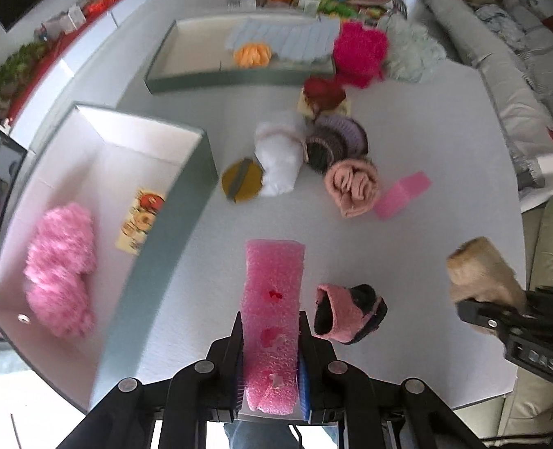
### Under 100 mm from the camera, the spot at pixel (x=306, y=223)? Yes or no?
No.

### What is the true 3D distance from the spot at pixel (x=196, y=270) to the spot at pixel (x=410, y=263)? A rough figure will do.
275 mm.

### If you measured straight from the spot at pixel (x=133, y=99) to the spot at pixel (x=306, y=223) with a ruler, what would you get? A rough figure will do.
366 mm.

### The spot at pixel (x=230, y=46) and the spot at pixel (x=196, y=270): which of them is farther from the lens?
The spot at pixel (x=230, y=46).

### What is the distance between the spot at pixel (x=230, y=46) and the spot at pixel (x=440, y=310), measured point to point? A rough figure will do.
567 mm.

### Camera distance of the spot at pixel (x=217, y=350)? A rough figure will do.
85 mm.

